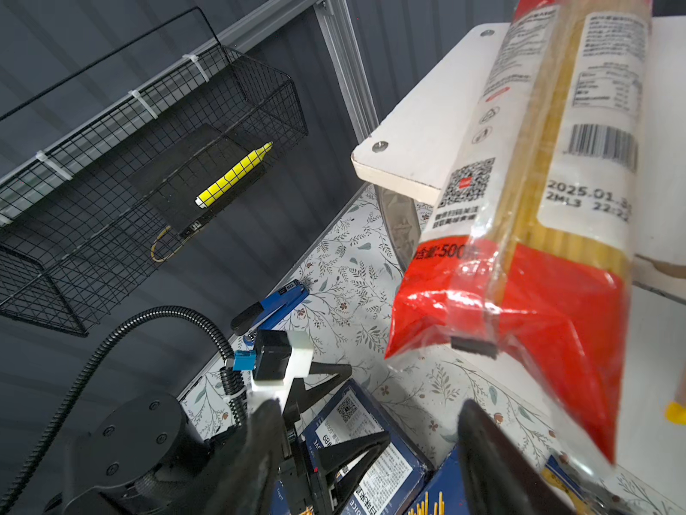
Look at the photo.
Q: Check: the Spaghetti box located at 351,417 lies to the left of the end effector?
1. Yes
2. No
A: 1. Yes
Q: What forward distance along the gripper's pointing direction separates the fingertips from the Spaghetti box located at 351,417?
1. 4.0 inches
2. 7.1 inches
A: 2. 7.1 inches
